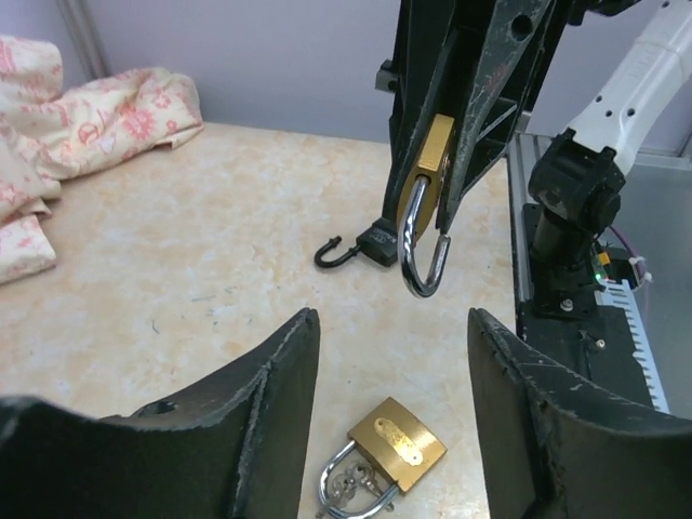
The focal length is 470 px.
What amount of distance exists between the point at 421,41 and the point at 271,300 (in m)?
0.375

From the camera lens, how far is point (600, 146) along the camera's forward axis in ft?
1.397

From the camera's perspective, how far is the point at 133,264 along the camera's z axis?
0.555 metres

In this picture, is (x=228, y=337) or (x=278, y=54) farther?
(x=278, y=54)

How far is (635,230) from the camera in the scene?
1.911ft

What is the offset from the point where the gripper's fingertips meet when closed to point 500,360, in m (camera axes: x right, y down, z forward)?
(0.019, 0.003, -0.048)

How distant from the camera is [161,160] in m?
0.718

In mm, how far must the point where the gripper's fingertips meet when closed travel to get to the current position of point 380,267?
397

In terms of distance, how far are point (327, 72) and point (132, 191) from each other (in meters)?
0.357

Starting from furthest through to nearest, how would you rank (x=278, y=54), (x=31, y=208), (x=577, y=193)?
1. (x=278, y=54)
2. (x=31, y=208)
3. (x=577, y=193)

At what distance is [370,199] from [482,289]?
209mm

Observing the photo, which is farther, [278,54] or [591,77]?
[278,54]

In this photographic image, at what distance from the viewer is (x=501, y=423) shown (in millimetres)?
91

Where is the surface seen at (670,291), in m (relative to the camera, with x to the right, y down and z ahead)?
(0.375, 0.037, 0.501)

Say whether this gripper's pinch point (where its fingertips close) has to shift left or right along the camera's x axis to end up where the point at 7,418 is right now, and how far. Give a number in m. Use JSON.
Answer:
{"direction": "left", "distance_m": 0.040}

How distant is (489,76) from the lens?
166 millimetres

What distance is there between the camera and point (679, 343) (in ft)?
1.470

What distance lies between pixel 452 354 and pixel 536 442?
0.396m

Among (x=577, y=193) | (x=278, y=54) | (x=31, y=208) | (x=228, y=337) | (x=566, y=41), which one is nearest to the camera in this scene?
(x=577, y=193)

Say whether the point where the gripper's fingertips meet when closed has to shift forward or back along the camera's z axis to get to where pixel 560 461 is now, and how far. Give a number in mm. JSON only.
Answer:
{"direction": "back", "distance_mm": 89}

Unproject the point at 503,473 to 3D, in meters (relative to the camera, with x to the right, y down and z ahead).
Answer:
(0.031, 0.042, 0.089)

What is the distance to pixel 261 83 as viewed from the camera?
82.1cm

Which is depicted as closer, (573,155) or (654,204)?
(573,155)

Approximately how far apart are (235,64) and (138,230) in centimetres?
36.8

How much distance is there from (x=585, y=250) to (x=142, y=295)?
48.8 cm

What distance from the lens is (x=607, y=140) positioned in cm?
42.3

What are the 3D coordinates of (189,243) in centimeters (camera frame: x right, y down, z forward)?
(-18.5, -1.9, 57.9)
